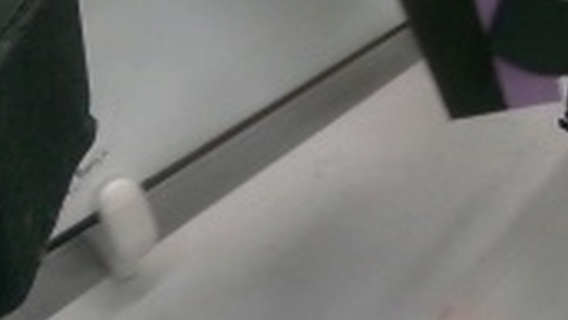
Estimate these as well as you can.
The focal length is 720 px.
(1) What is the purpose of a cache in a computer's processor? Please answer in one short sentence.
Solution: It stores frequently used data close to the processor so that the data can be accessed more quickly.
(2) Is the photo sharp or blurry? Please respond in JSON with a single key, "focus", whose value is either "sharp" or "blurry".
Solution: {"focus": "blurry"}
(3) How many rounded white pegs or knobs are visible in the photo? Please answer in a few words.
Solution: Only one.
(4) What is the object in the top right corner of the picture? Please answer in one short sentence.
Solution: It is an unidentified object with black and purple areas.
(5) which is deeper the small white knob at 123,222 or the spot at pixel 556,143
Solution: the spot at pixel 556,143
